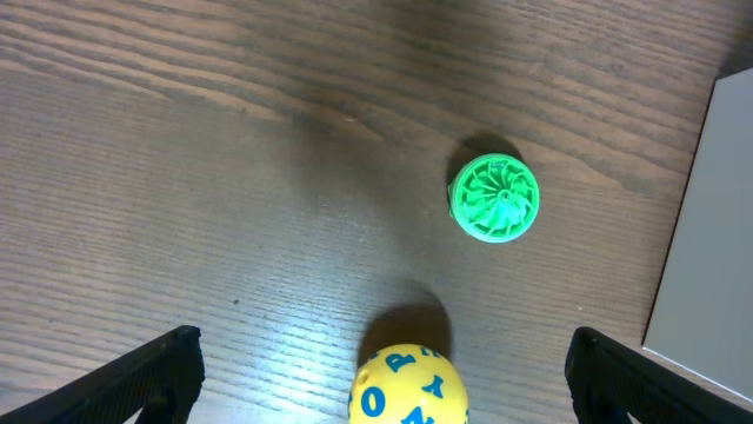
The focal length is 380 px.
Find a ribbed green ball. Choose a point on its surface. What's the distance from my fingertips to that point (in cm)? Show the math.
Where the fingertips would meet: pixel (376, 348), depth ≈ 9.5 cm
Ribbed green ball: pixel (494, 198), depth ≈ 22.0 cm
Ahead = object depth − fingertip depth = 22.0 − 9.5 = 12.5 cm
Right of the fingertips ≈ 6.7 cm
Down from the fingertips ≈ -4.2 cm
Distance = √(ahead² + right² + down²) = √(12.5² + 6.7² + (-4.2)²) = 14.8 cm
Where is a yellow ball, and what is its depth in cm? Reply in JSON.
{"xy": [408, 386], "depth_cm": 18.9}
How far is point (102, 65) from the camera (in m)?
0.233
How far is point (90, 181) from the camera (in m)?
0.233
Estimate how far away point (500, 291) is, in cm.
24.9
